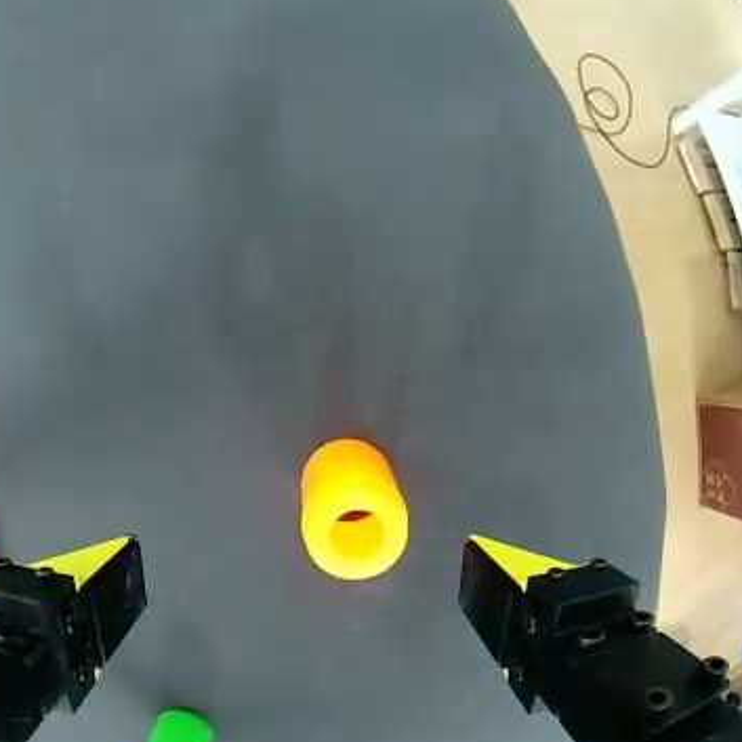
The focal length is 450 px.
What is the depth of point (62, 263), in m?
0.16
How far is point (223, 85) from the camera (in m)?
0.15
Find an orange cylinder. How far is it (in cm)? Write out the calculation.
Location: (354, 513)
Edge pixels: (301, 509), (406, 509)
Span in the image = 406 - 301 = 105 px
Actual span ≈ 2.9 cm
Depth = focal length * actual span / span in the image = 450 * 2.9 / 105 = 12.4 cm
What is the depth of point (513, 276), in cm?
15.3
